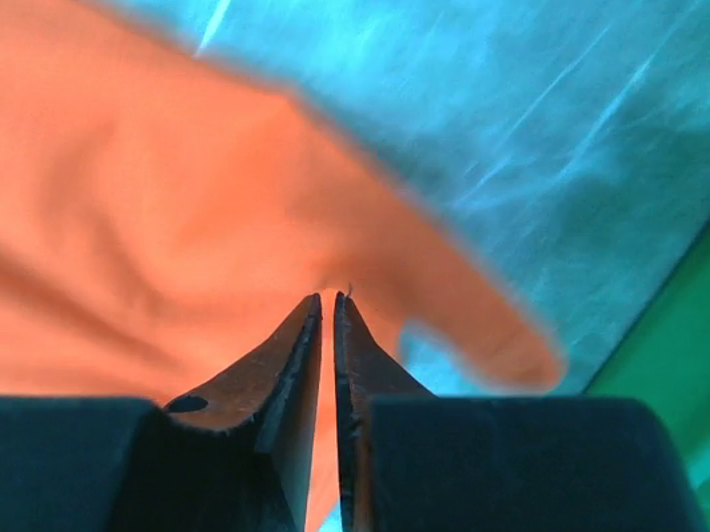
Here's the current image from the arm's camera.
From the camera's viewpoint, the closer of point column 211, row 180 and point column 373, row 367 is point column 373, row 367.
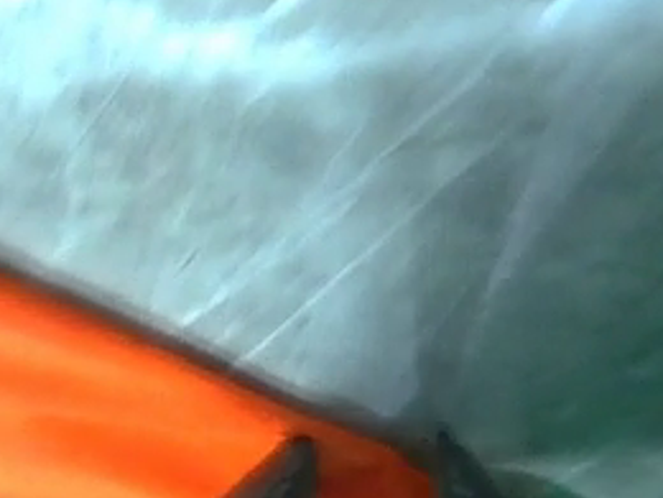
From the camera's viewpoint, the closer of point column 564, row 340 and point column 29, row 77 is point column 29, row 77.
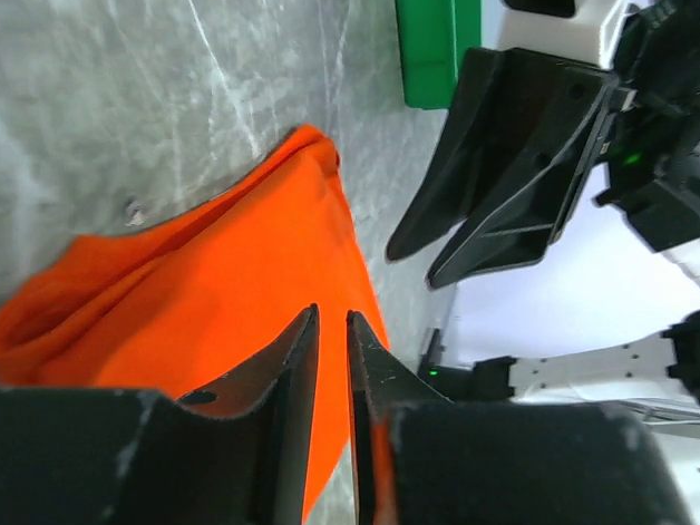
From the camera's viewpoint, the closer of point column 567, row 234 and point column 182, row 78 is point column 182, row 78.
